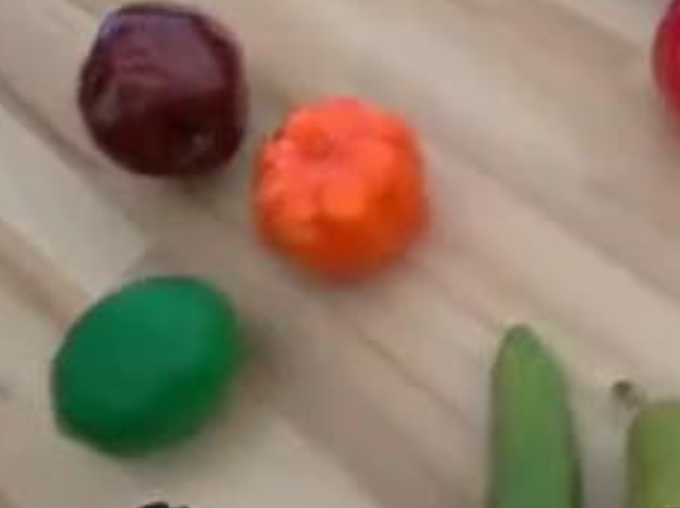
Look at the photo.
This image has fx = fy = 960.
The dark red apple located at (164, 69) measures 3 inches across.
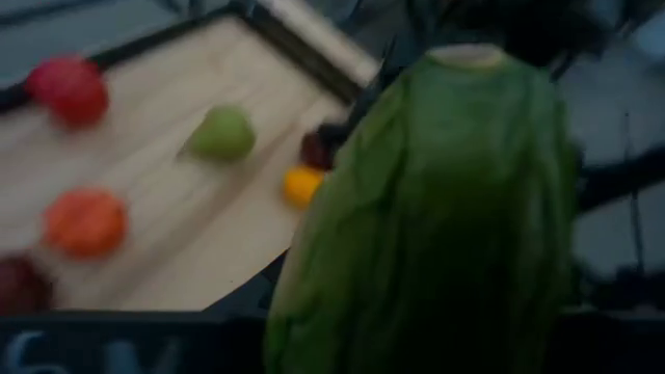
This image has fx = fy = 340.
The pear measures 3 inches across.
